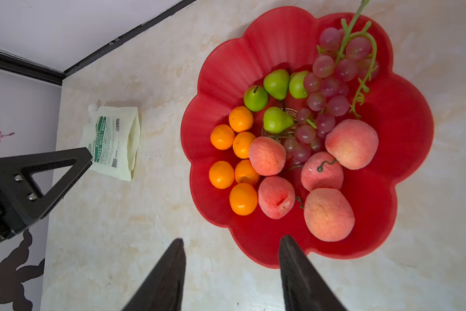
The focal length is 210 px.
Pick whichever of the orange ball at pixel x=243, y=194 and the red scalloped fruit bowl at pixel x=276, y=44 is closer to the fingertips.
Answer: The orange ball
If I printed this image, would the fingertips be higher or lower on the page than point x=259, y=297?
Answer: Higher
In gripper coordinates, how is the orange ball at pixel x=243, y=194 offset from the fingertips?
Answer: Right 1.4 centimetres, down 7.9 centimetres, forward 11.7 centimetres
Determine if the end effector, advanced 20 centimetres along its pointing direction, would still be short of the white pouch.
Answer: Yes
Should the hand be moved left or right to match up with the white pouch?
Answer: Left
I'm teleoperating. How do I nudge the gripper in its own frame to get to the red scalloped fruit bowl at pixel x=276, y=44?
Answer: Right 5.7 centimetres, up 5.9 centimetres, forward 21.1 centimetres
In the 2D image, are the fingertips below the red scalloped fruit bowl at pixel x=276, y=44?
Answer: Yes
